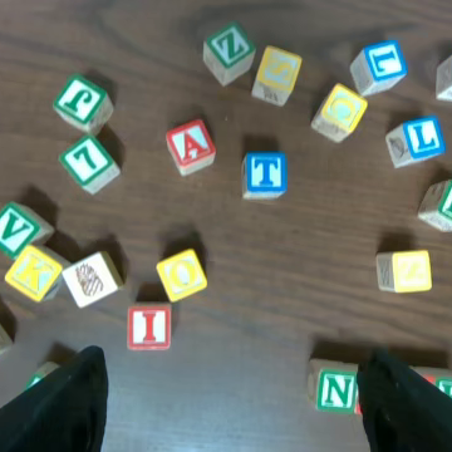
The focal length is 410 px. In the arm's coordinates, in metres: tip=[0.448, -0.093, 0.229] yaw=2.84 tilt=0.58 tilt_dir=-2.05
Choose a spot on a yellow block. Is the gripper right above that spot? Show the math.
Yellow block: pixel (412, 261)
Where the gripper would land: (194, 301)
Gap right in the picture ≈ 0.165 m
Gap up in the picture ≈ 0.034 m
Picture right, in the arm's axes = (cos(yaw), sin(yaw)) = (cos(2.84), sin(2.84)) = (-0.955, 0.297)
Picture up, in the arm's axes = (-sin(yaw), cos(yaw)) = (-0.297, -0.955)
Move = gap right × picture right + gap up × picture up = 0.165 × (-0.955, 0.297) + 0.034 × (-0.297, -0.955) = (-0.168, 0.017) m
Target = tip + move = (0.448, -0.093) + (-0.168, 0.017) = (0.280, -0.076) m
Length of the move = √((-0.168)² + 0.017²) = 0.169 m
Lined up (within 0.02 m)? 0.169 ≥ 0.02, so no
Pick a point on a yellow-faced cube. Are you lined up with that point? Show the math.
Yellow-faced cube: pixel (181, 271)
Where the gripper would land: (194, 301)
Gap right in the picture ≈ -0.011 m
Gap up in the picture ≈ 0.024 m
Picture right, in the arm's axes = (cos(yaw), sin(yaw)) = (cos(2.84), sin(2.84)) = (-0.955, 0.297)
Picture up, in the arm's axes = (-sin(yaw), cos(yaw)) = (-0.297, -0.955)
Move = gap right × picture right + gap up × picture up = -0.011 × (-0.955, 0.297) + 0.024 × (-0.297, -0.955) = (0.003, -0.026) m
Target = tip + move = (0.448, -0.093) + (0.003, -0.026) = (0.451, -0.119) m
Length of the move = √(0.003² + (-0.026)²) = 0.026 m
Lined up (within 0.02 m)? 0.026 ≥ 0.02, so no
